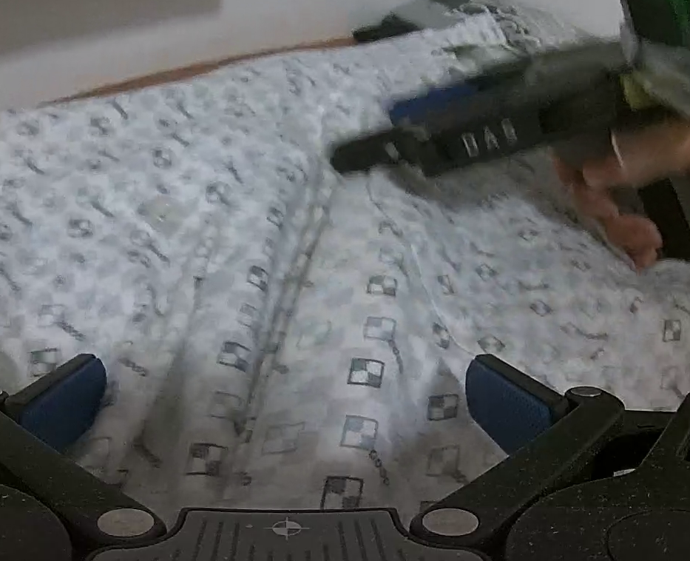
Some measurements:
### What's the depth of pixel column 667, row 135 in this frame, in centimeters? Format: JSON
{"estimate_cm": 20.5}

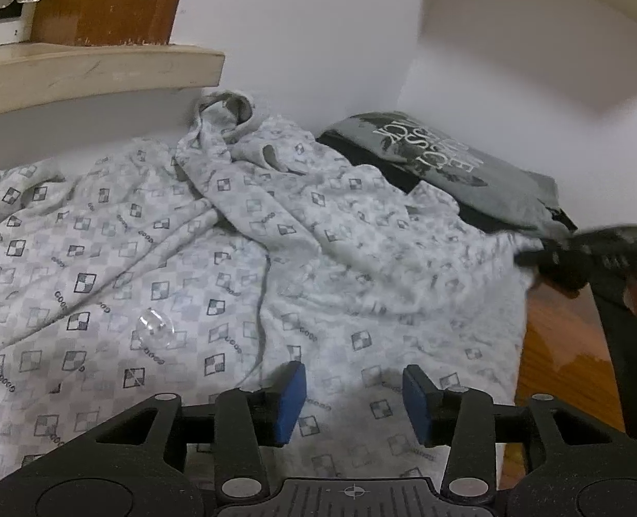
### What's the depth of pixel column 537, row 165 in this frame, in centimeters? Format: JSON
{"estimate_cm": 65.9}

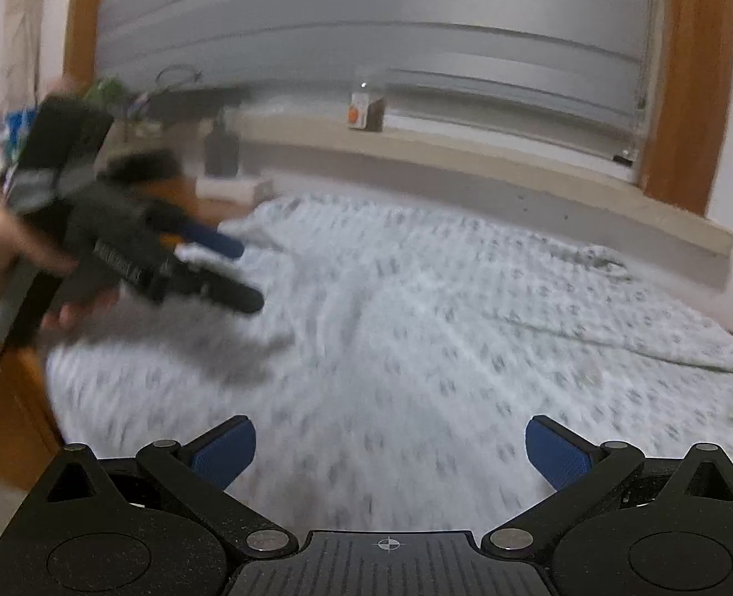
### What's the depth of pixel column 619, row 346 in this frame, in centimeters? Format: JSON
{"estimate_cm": 29.5}

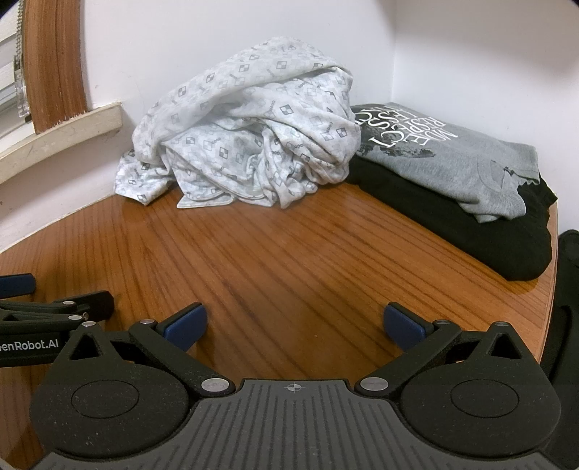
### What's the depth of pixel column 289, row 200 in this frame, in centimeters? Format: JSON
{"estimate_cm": 25.2}

